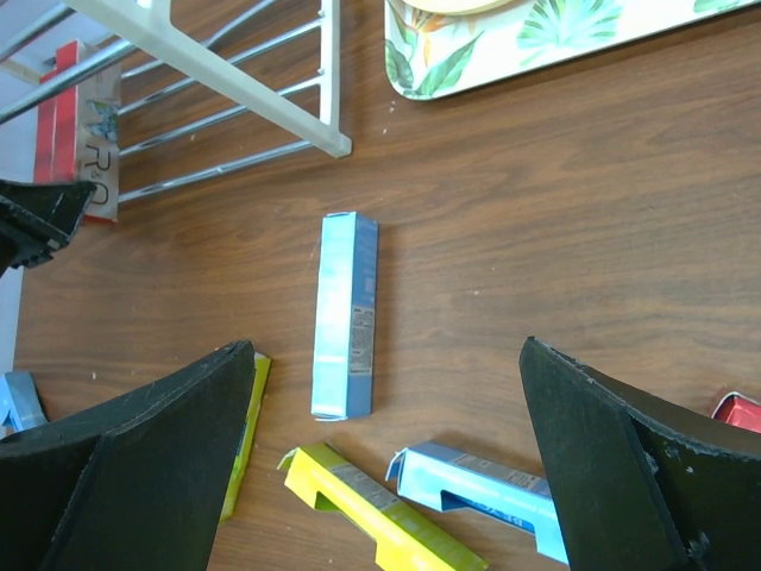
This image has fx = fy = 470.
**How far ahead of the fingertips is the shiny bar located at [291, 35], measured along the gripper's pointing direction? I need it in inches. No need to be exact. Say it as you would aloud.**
Sixteen inches

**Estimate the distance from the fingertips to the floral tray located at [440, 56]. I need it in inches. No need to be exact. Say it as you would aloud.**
Thirteen inches

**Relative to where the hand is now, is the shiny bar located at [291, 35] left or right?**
Left

